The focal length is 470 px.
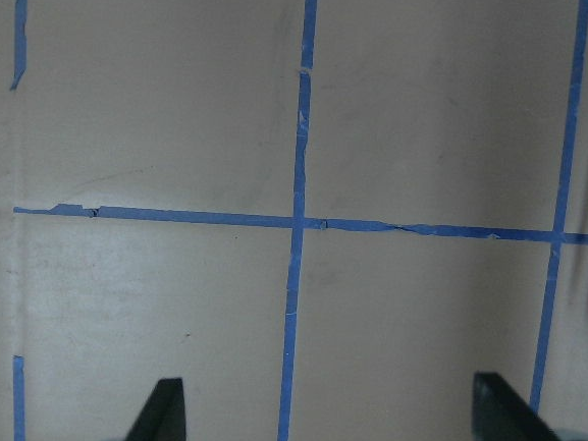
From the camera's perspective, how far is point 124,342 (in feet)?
1.413

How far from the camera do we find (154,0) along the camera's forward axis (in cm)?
39.0

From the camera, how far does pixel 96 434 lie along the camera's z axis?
0.442 metres

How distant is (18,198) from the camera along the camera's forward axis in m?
0.409

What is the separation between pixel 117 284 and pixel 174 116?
0.158m

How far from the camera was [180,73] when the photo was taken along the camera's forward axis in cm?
39.9

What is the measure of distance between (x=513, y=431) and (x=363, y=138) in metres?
0.318

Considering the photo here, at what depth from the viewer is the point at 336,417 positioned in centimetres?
44.7

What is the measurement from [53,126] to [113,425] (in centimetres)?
27.7

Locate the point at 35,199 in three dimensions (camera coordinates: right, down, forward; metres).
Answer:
(-0.226, -0.019, 0.410)

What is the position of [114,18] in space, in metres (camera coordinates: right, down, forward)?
(-0.150, -0.169, 0.391)

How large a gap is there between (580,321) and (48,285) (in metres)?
0.489

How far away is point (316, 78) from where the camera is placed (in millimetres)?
403

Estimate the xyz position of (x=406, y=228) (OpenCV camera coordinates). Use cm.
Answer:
(10.1, 0.7, 42.4)

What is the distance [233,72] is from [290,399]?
0.301 m

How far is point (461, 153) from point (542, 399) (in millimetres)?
250

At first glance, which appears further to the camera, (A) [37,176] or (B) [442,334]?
(B) [442,334]

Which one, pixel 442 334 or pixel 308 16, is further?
pixel 442 334

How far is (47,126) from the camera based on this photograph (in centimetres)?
40.2

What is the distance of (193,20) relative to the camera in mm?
393
